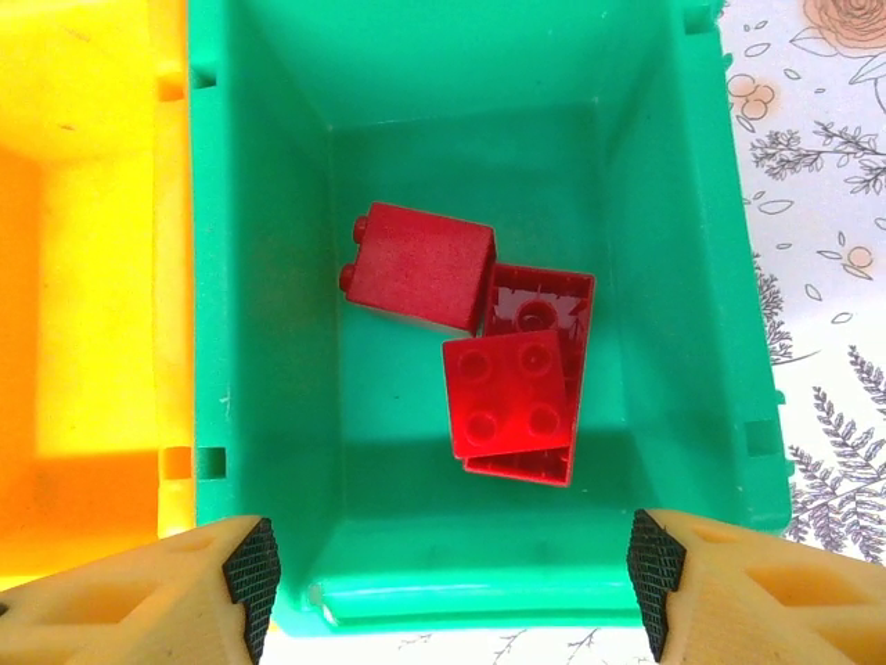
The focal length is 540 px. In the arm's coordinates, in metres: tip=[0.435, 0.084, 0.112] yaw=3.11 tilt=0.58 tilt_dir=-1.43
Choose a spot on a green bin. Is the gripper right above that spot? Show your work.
Green bin: pixel (265, 208)
Spot straight below the gripper: (482, 472)
Error right in the picture ≈ -0.052 m
Error up in the picture ≈ 0.075 m
Picture right, in the arm's axes = (cos(yaw), sin(yaw)) = (cos(3.11), sin(3.11)) = (-1.000, 0.032)
Picture up, in the arm's axes = (-sin(yaw), cos(yaw)) = (-0.032, -1.000)
Move = error right × picture right + error up × picture up = -0.052 × (-1.000, 0.032) + 0.075 × (-0.032, -1.000) = (0.050, -0.077) m
Goal = tip + move = (0.435, 0.084) + (0.050, -0.077) = (0.485, 0.007) m
Distance to move = √(0.050² + (-0.077)²) = 0.092 m
Lined up (within 0.02 m)? 0.092 ≥ 0.02, so no
